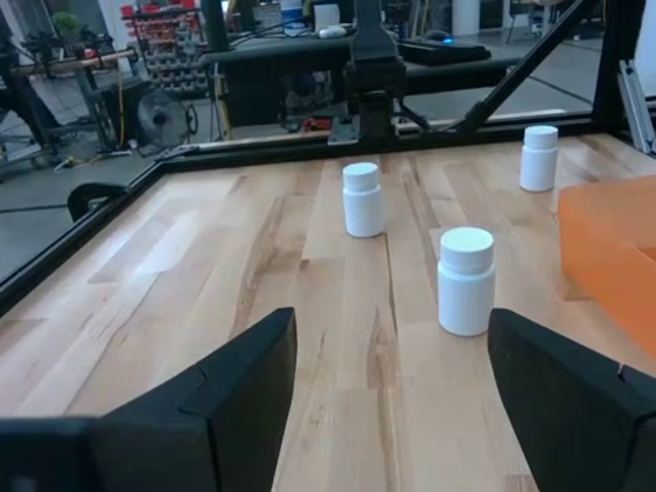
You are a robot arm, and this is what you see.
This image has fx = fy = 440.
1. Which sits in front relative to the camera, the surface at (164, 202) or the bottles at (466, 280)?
The bottles at (466, 280)
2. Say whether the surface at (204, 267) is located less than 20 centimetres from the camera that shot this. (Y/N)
N
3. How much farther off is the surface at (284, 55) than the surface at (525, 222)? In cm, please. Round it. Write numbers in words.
Fifty-three centimetres
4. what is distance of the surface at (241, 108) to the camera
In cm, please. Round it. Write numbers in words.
One hundred six centimetres
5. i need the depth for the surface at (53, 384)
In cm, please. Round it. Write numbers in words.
Thirty-four centimetres
